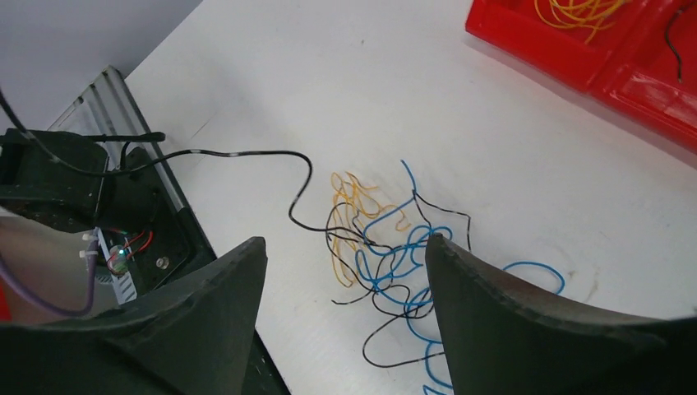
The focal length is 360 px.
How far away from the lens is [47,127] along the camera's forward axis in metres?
0.601

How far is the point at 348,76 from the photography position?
0.384 meters

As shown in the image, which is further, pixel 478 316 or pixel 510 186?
pixel 510 186

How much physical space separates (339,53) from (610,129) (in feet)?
0.888

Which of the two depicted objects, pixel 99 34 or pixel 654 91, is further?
pixel 99 34

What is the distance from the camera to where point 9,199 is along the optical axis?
0.297m

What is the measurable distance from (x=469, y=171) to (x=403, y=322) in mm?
138

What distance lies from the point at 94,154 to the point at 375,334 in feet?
1.044

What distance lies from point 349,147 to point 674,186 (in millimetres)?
256

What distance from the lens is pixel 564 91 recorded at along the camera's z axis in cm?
29.5

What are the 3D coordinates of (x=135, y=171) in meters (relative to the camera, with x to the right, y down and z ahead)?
(-0.273, -0.037, 0.450)

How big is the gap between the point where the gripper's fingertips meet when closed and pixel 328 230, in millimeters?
187

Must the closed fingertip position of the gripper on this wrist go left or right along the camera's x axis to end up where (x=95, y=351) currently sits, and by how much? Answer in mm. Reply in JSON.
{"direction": "left", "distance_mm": 34}

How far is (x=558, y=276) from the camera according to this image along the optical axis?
0.838 ft

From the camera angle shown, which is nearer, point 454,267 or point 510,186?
point 454,267

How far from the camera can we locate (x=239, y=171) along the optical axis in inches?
15.71

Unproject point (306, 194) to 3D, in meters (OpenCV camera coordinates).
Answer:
(-0.043, -0.006, 0.357)

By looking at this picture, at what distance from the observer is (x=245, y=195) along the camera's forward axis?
38.5 cm

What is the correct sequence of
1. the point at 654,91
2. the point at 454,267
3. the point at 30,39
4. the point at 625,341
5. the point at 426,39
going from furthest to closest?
the point at 30,39 > the point at 426,39 > the point at 654,91 > the point at 454,267 > the point at 625,341

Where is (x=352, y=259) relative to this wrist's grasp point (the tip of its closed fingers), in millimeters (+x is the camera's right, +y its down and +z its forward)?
(4, 35, 168)

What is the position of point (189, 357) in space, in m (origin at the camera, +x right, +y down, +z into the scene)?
(-0.035, 0.034, 0.077)

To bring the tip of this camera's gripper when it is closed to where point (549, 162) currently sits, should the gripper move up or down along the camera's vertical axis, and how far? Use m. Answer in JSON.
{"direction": "up", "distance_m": 0.048}

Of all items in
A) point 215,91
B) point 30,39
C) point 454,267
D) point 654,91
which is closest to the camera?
point 454,267

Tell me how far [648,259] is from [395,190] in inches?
7.41

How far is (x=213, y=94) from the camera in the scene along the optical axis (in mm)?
457

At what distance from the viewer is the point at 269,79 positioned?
42.7 centimetres

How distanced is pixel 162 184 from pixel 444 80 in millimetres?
349
